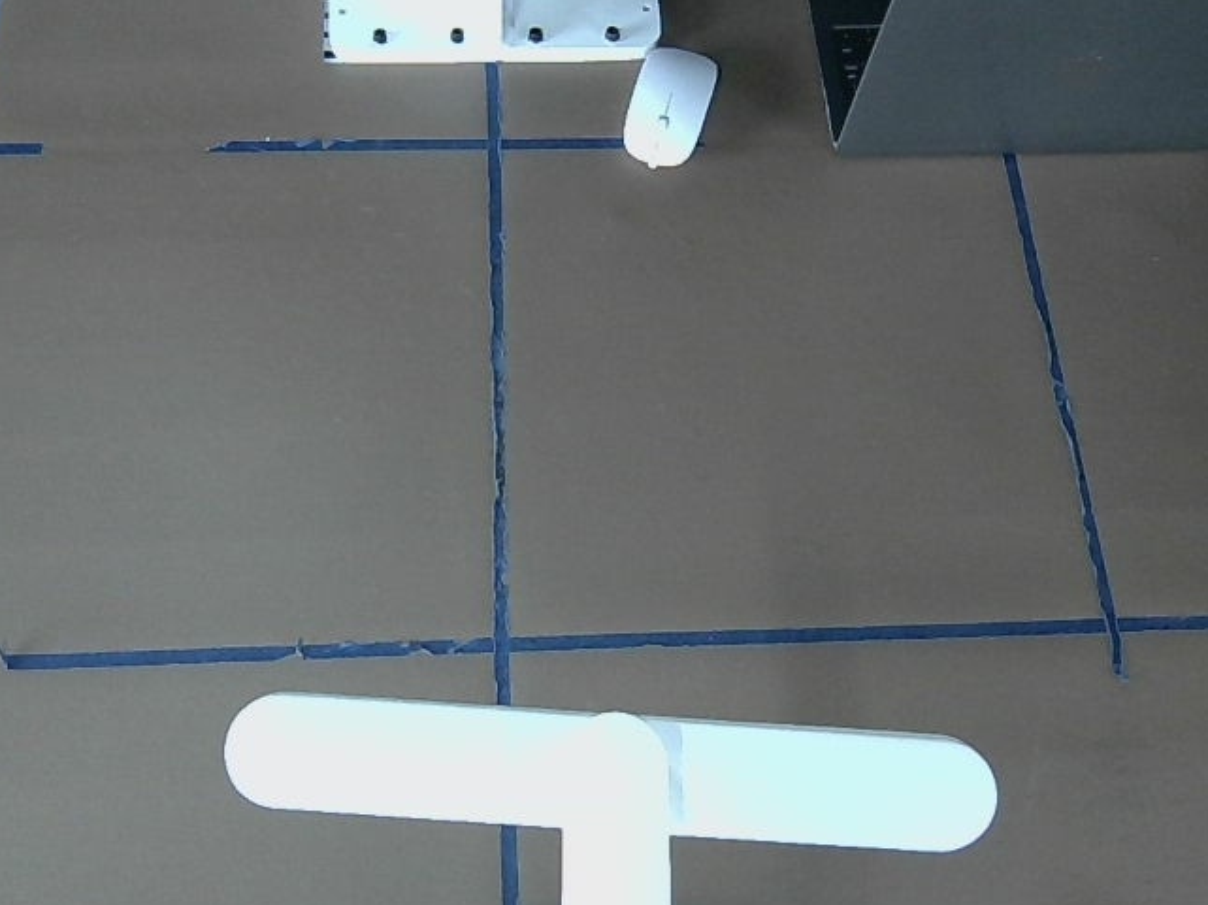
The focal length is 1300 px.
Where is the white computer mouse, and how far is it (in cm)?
(669, 100), 99.2 cm
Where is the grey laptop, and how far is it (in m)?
(939, 46), 0.877 m
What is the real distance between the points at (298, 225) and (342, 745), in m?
0.590
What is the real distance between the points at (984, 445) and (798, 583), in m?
0.173
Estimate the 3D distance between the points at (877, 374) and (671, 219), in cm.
19.3
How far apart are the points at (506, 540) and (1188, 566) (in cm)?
46.1
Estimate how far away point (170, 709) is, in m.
0.811
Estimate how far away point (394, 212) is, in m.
0.967
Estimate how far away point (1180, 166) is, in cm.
101.6
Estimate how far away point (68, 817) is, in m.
0.782
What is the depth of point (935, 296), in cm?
96.2
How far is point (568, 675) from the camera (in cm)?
83.1
